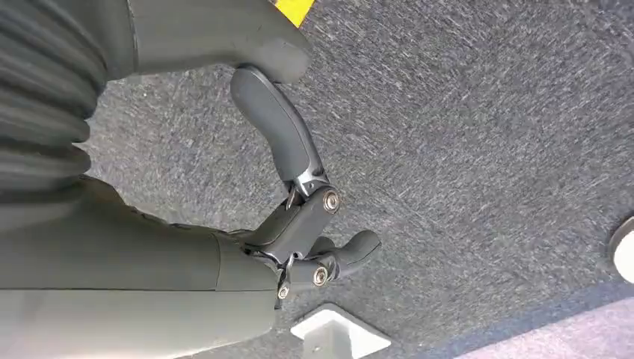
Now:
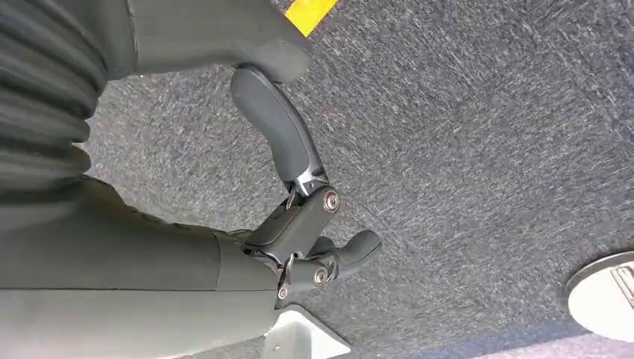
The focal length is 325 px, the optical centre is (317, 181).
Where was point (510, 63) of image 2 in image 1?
[511, 17]
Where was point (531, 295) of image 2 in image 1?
[573, 259]
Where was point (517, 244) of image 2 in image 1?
[549, 207]
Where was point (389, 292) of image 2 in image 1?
[421, 277]
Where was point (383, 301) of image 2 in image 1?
[416, 288]
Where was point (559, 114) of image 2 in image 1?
[573, 60]
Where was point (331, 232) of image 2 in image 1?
[352, 223]
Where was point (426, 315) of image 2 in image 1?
[464, 296]
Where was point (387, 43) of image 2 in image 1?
[380, 19]
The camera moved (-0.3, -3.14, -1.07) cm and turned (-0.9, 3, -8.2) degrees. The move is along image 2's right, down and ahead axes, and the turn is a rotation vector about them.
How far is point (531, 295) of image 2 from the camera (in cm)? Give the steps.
Match in image 1: (573, 259)
Lens distortion: small
Without the rotation = (573, 259) rotated by (0.9, -3, 8.2) degrees = (533, 284)
Parallax in y = 284 - 295 = -11 px
Pixels from centre = 284 - 181 = 103 px
Depth = (focal length · move down - pixels from centre · move ahead) / parallax = (325 · (-3.14) - 103 · (-1.07)) / (-11) = (-1020.5 - (-110.21)) / (-11) = -910.29 / (-11) = 82.8 cm
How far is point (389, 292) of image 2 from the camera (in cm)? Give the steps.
Match in image 1: (421, 277)
Lens distortion: small
Without the rotation = (421, 277) rotated by (0.9, -3, 8.2) degrees = (388, 283)
Parallax in y = 283 - 292 = -9 px, too small to triangulate
Depth ≈ 95.3 cm
